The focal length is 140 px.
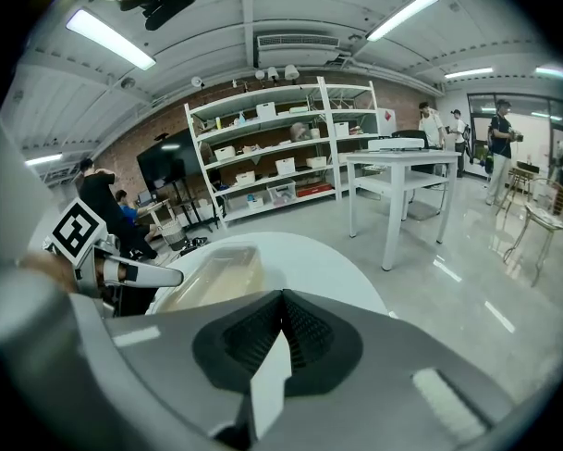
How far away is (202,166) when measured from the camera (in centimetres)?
171.8

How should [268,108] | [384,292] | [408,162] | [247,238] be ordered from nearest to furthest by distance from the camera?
[247,238]
[408,162]
[384,292]
[268,108]

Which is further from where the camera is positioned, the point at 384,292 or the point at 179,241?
the point at 179,241

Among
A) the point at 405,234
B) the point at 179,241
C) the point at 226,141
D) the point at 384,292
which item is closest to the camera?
the point at 384,292

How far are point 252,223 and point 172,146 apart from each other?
1.801 meters

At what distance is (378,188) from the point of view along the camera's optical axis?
2.568 ft

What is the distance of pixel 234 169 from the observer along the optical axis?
2334 millimetres

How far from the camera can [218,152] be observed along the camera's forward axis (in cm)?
161.5

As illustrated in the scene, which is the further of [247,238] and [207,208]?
[207,208]

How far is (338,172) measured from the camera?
2.011 meters

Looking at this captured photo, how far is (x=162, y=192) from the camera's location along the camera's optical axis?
224.4 centimetres

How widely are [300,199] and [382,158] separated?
5.056 ft

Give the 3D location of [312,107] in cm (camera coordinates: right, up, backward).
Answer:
(54.8, 204.2, -195.5)

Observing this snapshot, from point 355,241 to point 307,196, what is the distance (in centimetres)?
114.8

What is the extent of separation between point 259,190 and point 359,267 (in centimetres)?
213.0

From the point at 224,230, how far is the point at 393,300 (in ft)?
7.267

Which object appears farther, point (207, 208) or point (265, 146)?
point (207, 208)

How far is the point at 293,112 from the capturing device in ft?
5.250

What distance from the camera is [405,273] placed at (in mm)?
752

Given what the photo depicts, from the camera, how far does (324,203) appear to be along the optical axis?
2.214 meters

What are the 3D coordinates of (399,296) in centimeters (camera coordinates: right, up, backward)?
(70.7, -43.4, -64.0)

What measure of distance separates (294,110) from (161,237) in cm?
354.2

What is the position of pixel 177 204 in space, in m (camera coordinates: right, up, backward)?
(-1.757, 0.345, -2.018)
